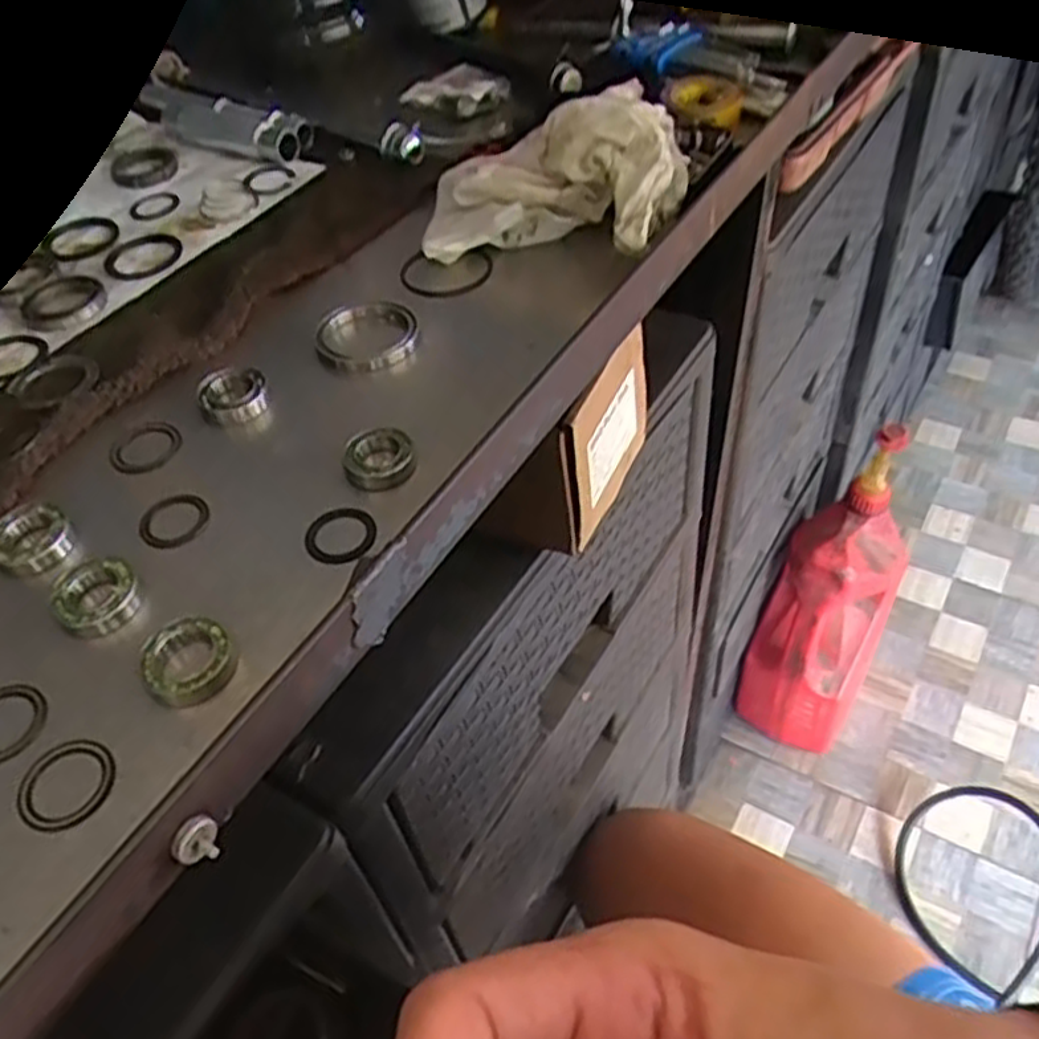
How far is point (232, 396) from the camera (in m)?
0.341
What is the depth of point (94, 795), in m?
0.244
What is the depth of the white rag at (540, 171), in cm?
39.8
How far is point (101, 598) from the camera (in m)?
0.279
